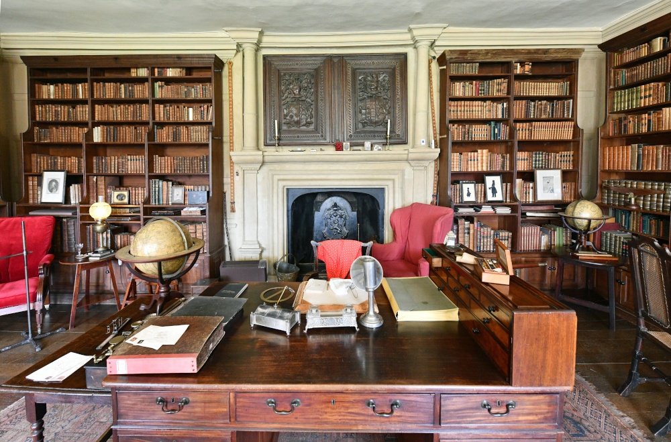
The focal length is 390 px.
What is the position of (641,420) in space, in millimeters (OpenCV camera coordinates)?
(1861, 1217, 2377)

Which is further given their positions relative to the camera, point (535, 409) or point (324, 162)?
point (324, 162)

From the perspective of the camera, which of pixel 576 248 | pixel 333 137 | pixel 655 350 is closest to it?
pixel 655 350

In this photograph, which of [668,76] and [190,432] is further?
[668,76]

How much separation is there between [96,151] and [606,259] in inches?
233

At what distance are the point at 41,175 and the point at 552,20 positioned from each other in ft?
20.8

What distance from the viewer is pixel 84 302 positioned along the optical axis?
414 cm

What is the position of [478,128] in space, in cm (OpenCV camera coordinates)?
(174, -113, 477)

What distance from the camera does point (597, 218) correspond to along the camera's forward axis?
4.03 m

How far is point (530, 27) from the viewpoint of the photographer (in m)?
4.70

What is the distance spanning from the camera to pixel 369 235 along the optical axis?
5.49 meters

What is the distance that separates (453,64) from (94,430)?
4.80m

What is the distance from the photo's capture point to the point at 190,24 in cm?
452

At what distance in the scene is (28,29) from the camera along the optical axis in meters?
4.70

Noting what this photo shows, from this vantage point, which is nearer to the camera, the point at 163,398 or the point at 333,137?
the point at 163,398

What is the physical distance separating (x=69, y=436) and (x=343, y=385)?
197cm

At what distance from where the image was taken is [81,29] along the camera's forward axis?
4715 mm

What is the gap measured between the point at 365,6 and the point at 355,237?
2.87 m

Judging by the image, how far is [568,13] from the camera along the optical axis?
4316 millimetres

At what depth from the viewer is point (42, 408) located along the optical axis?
1.43m

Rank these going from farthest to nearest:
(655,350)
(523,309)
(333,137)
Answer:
1. (333,137)
2. (655,350)
3. (523,309)

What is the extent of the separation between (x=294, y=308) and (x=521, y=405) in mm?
1003

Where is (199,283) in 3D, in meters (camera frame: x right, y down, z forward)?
(-1.50, 0.69, 4.30)
